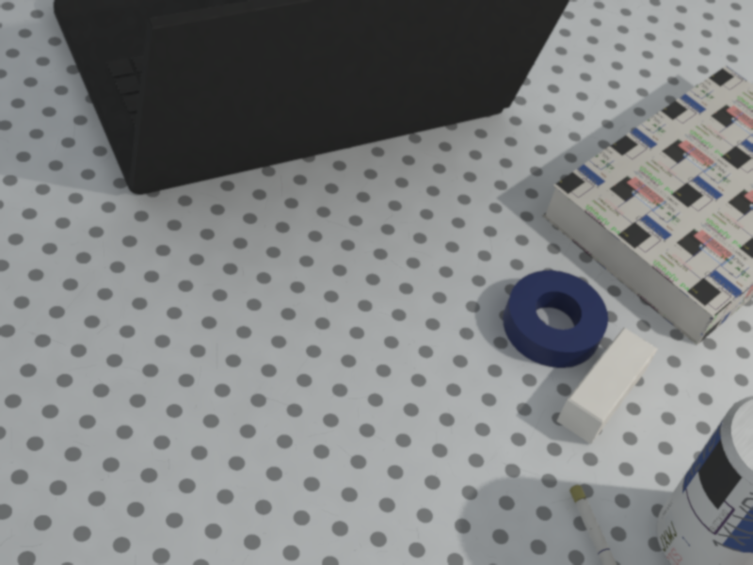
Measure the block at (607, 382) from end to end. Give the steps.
Real size ≈ 8.0 cm
Edges: (572, 431), (641, 338)
Size in the image = √((641 − 572)² + (431 − 338)²) = 116 px
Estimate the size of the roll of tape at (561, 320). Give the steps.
Real size ≈ 6.7 cm
Edges: (508, 300), (602, 337)
Size in the image = √((602 − 508)² + (337 − 300)²) = 101 px
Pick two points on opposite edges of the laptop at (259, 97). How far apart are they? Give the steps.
Real size ≈ 31.9 cm
Edges: (89, 97), (515, 97)
Size in the image = 515 − 89 = 426 px
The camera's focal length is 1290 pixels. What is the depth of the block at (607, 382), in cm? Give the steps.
Distance from the camera = focal length × real size ÷ size in the image = 1290 × 8.0 ÷ 116 = 89.0 cm
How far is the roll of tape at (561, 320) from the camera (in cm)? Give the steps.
Distance from the camera = focal length × real size ÷ size in the image = 1290 × 6.7 ÷ 101 = 85.6 cm
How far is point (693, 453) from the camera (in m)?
0.839
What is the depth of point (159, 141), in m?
0.847
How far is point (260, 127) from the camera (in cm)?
88.1
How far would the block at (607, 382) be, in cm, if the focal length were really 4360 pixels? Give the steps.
Distance from the camera = focal length × real size ÷ size in the image = 4360 × 8.0 ÷ 116 = 300.7 cm
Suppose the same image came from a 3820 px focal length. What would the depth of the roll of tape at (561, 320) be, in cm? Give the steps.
Distance from the camera = focal length × real size ÷ size in the image = 3820 × 6.7 ÷ 101 = 253.4 cm
